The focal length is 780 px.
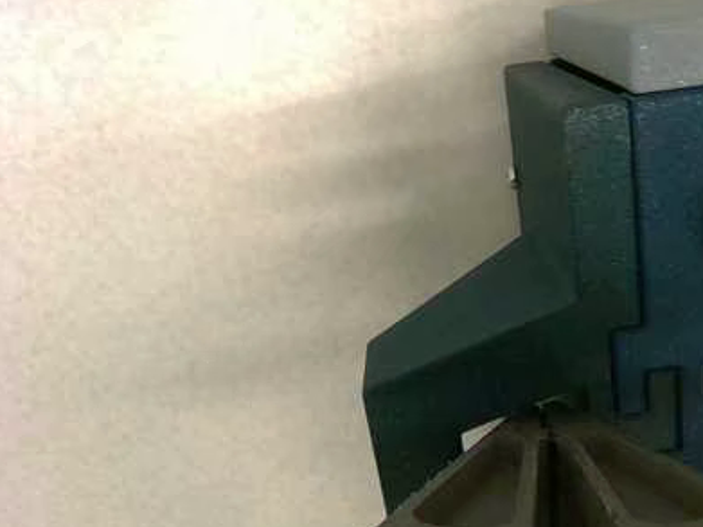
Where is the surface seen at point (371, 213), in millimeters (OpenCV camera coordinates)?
(5, -12, 189)

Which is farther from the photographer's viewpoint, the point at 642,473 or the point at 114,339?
the point at 114,339

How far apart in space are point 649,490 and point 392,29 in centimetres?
11.9

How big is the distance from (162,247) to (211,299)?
17mm

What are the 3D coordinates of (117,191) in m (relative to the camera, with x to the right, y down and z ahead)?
(-0.053, -0.016, 0.193)

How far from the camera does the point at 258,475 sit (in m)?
0.215

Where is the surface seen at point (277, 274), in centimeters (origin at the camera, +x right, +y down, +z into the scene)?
(-1.7, 0.3, 19.6)

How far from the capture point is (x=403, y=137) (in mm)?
183

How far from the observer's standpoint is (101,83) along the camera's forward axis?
185 mm

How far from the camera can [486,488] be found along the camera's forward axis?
0.315ft

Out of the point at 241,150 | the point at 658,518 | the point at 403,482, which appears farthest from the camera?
the point at 241,150

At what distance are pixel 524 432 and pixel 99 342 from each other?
0.417 ft

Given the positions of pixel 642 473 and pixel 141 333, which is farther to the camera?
pixel 141 333

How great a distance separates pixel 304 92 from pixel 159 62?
3.2cm

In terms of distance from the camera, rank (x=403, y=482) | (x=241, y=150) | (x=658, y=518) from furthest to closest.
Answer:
(x=241, y=150) → (x=403, y=482) → (x=658, y=518)

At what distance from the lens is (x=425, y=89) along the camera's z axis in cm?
17.8

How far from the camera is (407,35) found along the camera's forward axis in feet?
0.575

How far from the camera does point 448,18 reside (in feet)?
0.568

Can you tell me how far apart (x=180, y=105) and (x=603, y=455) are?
12.6cm

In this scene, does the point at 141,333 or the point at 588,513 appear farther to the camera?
the point at 141,333

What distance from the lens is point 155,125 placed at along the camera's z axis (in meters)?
0.187

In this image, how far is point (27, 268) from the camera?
7.94 inches

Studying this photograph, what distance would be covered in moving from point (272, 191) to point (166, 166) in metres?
0.024
